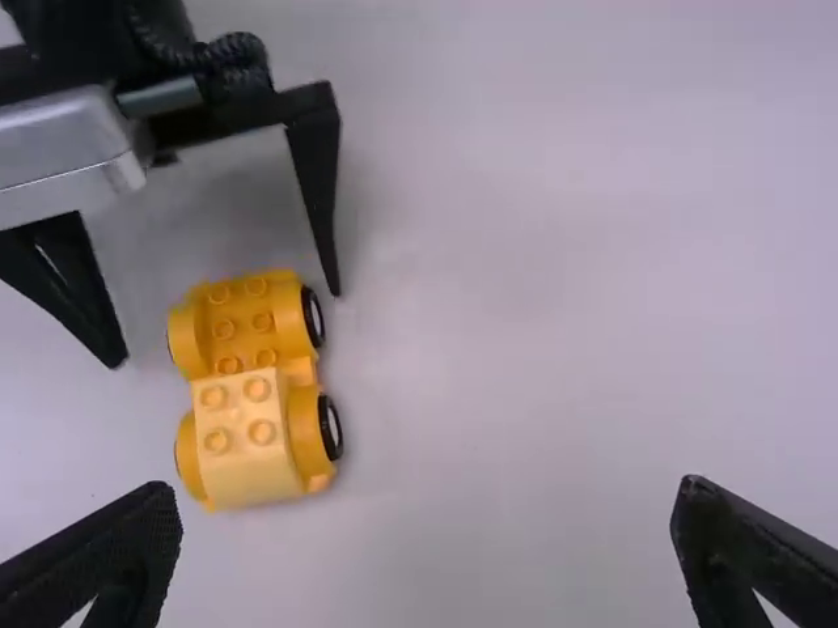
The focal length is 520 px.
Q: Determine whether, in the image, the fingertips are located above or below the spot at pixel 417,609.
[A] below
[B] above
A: [B] above
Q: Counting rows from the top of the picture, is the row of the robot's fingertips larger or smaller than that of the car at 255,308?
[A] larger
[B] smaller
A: [A] larger
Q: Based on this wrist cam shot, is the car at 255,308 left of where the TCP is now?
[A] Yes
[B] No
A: [A] Yes
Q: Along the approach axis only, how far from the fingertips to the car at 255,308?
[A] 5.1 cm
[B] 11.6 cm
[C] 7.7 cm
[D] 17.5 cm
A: [B] 11.6 cm
